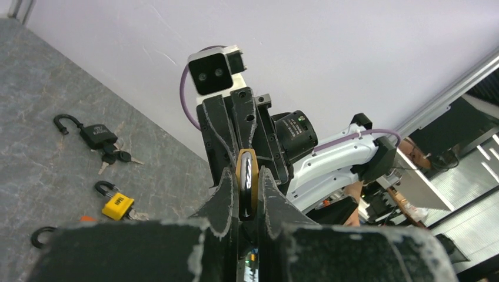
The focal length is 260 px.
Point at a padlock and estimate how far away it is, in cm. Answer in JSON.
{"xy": [116, 208], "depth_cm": 44.2}
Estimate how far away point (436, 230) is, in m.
3.549
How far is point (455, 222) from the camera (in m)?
3.466
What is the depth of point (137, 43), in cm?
69.6
